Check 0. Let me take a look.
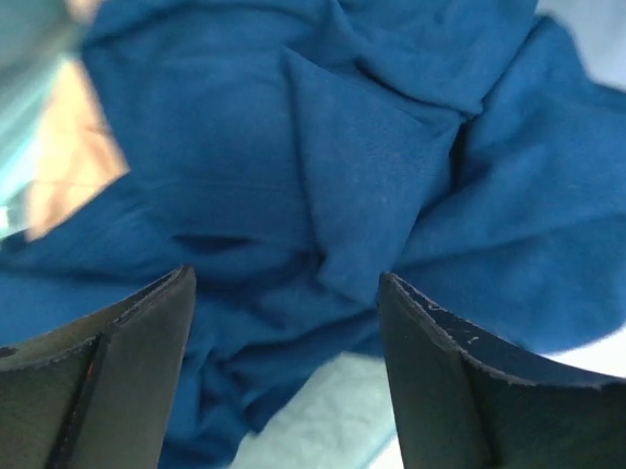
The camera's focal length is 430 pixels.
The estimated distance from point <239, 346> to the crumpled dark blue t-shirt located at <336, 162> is 98 millimeters.
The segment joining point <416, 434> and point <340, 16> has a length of 172 millimeters.
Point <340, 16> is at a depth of 192 millimeters.
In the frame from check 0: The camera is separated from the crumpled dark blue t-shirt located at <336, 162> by 186 millimeters.
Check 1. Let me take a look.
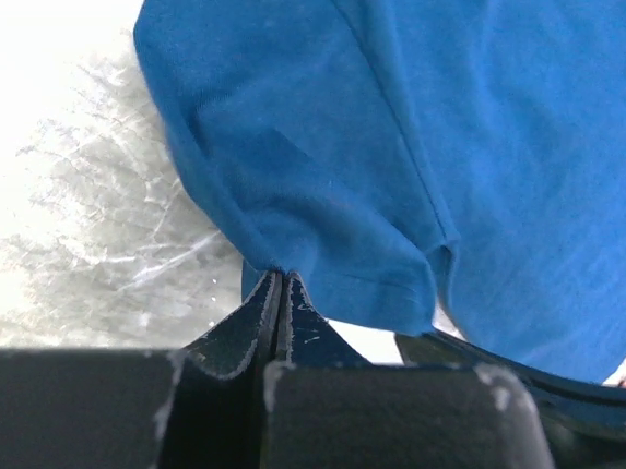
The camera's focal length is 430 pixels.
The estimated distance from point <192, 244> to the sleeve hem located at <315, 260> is 60 millimeters.
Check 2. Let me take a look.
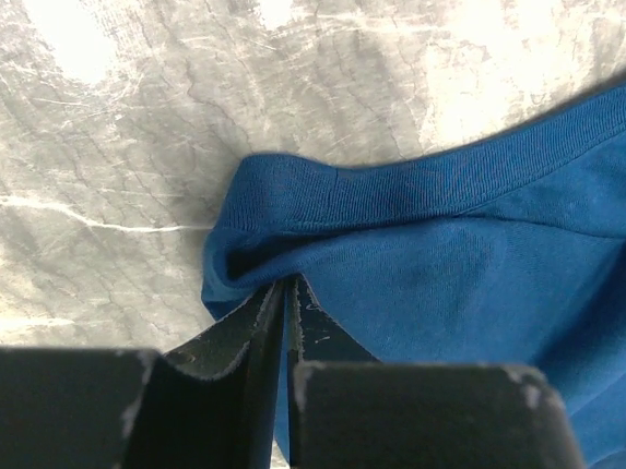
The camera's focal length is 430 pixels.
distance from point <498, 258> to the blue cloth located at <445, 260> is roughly 23 millimeters
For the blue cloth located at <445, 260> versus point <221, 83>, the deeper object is the blue cloth located at <445, 260>.
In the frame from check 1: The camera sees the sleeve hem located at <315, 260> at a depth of 211 millimeters.
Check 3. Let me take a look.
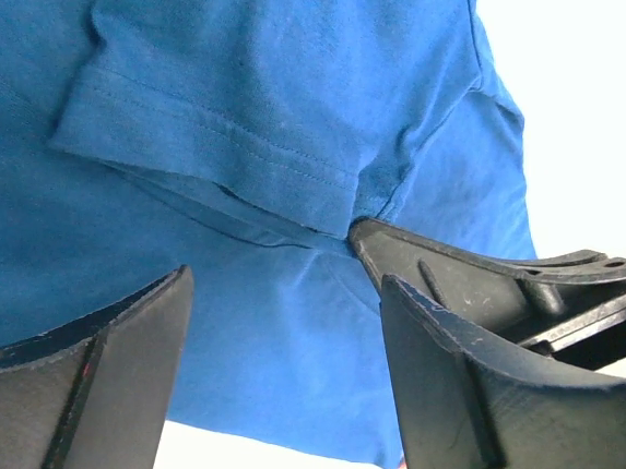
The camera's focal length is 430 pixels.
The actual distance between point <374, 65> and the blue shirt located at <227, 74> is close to 76 millimeters.
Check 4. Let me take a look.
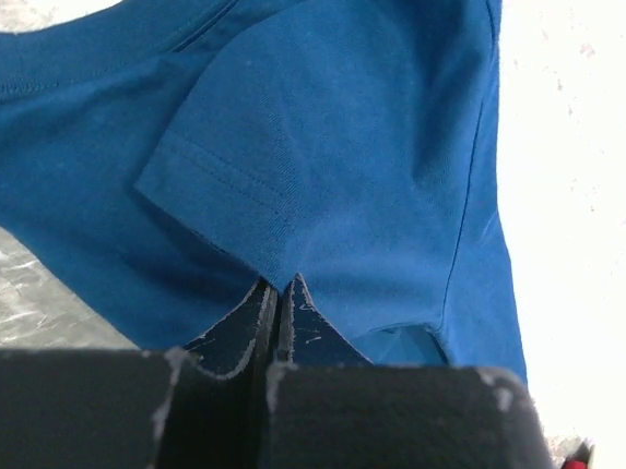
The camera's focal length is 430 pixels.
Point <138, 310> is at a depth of 191 millimeters.
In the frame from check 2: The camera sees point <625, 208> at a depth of 172 millimeters.
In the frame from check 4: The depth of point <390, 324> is 255 millimeters.
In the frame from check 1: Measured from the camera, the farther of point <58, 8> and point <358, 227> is point <358, 227>.
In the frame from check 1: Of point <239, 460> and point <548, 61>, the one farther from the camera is point <548, 61>.
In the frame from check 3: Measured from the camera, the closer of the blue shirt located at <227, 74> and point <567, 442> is point <567, 442>.
